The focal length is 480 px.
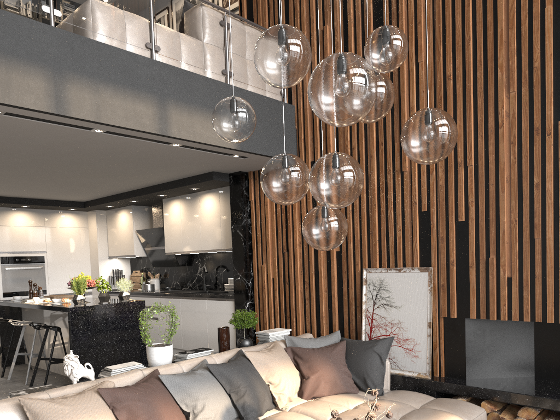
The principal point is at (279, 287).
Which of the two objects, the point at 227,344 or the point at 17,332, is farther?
the point at 17,332

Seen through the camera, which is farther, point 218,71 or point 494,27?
point 218,71

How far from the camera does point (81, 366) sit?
3415 mm

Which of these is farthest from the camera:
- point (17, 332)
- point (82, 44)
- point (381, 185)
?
point (17, 332)

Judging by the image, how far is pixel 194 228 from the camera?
669 centimetres

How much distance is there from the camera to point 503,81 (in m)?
3.79

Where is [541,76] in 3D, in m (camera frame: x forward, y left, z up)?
(3.64, -1.99, 1.60)

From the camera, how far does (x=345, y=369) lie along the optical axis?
4.20 m

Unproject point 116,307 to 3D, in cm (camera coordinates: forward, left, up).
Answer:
(541, 185, -22)

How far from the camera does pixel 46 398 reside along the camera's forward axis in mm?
2907

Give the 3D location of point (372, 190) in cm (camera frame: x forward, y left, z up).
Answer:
(465, -90, 95)

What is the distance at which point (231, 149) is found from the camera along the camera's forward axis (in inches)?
181

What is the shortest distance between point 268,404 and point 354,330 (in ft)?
5.04

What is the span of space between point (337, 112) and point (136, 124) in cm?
270

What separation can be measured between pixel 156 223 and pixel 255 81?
3.42 meters

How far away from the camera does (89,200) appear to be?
7729mm

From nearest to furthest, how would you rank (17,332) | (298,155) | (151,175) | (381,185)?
(381,185) → (298,155) → (151,175) → (17,332)

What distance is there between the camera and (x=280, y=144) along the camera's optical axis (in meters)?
5.07

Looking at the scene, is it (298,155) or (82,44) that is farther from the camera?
(298,155)

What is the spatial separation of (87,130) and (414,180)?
2819mm

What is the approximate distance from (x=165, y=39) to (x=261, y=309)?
303 cm

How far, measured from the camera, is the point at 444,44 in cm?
411

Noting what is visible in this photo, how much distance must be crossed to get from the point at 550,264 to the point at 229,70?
11.1 ft
